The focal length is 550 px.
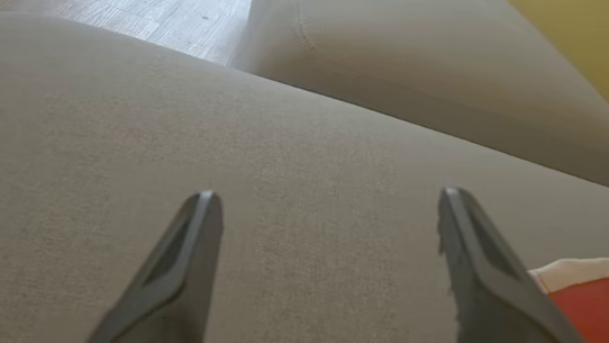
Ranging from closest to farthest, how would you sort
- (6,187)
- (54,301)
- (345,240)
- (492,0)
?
(54,301), (6,187), (345,240), (492,0)

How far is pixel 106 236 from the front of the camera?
0.842ft

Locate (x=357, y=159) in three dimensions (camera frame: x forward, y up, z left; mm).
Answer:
(372, 8, -36)

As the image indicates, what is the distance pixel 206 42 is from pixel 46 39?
865 mm

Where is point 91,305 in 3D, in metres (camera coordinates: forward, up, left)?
(0.228, -0.053, 0.085)

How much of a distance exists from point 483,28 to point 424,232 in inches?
24.76

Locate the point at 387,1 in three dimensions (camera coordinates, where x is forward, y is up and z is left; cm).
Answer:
(78.5, 24.8, -12.1)

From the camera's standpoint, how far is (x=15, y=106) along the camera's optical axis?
1.041 feet

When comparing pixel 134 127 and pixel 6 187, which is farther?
pixel 134 127

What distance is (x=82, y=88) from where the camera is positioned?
0.349m

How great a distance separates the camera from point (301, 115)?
0.402 m

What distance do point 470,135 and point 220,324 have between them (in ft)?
1.656

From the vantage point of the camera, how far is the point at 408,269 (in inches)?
11.70

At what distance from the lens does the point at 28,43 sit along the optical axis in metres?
0.383

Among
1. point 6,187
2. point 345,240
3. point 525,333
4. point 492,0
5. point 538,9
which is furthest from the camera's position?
point 538,9

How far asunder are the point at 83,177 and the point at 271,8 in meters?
0.547

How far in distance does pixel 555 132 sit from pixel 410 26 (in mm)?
235

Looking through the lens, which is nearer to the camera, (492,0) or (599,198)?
(599,198)

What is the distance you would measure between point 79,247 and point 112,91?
0.140 m

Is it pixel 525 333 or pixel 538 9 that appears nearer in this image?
pixel 525 333

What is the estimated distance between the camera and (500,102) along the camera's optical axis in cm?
67.5

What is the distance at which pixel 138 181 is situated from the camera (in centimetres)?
29.2

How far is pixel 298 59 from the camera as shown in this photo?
25.13 inches
